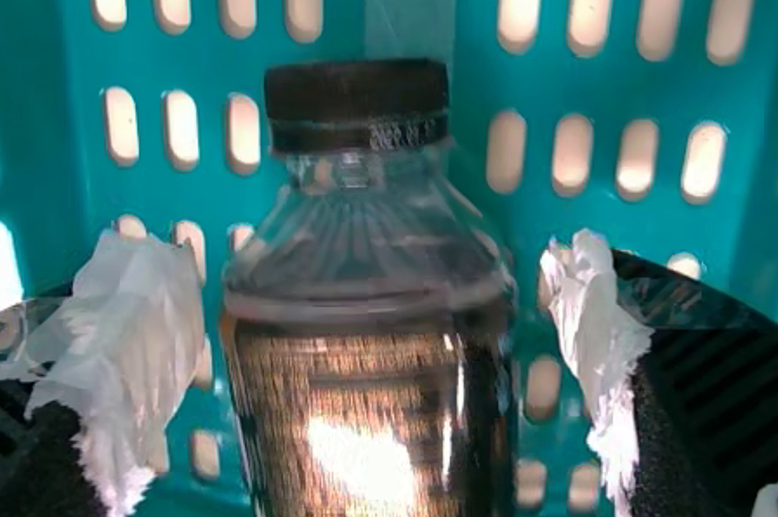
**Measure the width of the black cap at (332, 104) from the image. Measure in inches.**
~0.6 inches.

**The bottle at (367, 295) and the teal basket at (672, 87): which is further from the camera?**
The teal basket.

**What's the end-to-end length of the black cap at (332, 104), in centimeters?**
~3.7 centimeters.

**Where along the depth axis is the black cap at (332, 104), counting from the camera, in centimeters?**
~13.0 centimeters.

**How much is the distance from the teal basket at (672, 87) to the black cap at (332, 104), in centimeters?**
~9.9 centimeters.

